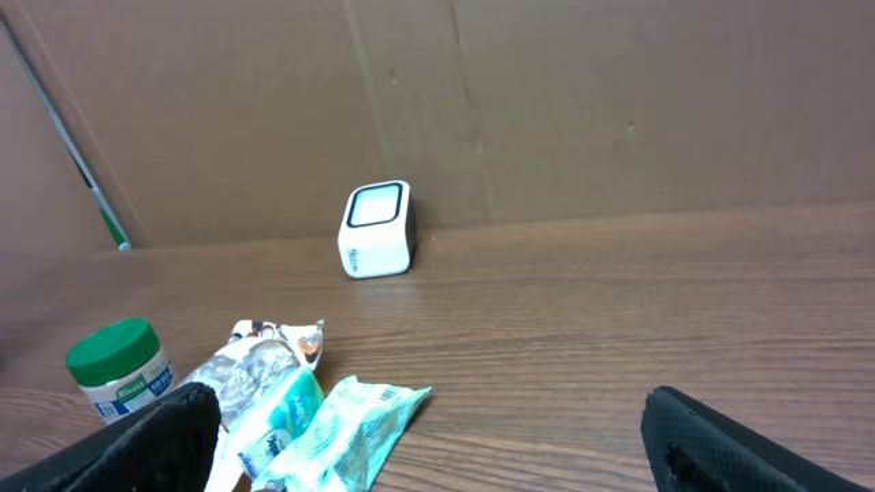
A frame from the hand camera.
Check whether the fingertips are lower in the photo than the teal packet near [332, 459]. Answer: No.
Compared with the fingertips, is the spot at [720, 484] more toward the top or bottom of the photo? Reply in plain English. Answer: The spot at [720, 484] is nearer the bottom of the photo than the fingertips.
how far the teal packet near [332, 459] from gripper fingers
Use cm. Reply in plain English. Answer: Measured at the fingertips, my distance to the teal packet near [332, 459] is 21.7 centimeters.
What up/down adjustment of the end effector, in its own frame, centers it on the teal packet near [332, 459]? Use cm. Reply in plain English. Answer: The up/down move of the end effector in its own frame that lines it up with the teal packet near [332, 459] is 16.7 centimeters down.
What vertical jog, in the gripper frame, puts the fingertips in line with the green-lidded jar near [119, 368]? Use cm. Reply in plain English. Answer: For the arm to point straight at the green-lidded jar near [119, 368], its up/down shift in the end effector's frame is 17.5 centimeters down.
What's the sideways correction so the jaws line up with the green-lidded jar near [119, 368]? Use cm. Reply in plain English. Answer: Seen from the wrist camera, the green-lidded jar near [119, 368] is offset from the fingertips by 26.3 centimeters left.
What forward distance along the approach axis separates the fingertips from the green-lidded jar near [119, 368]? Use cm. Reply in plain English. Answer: The along-axis distance from the fingertips to the green-lidded jar near [119, 368] works out to 21.6 centimeters.
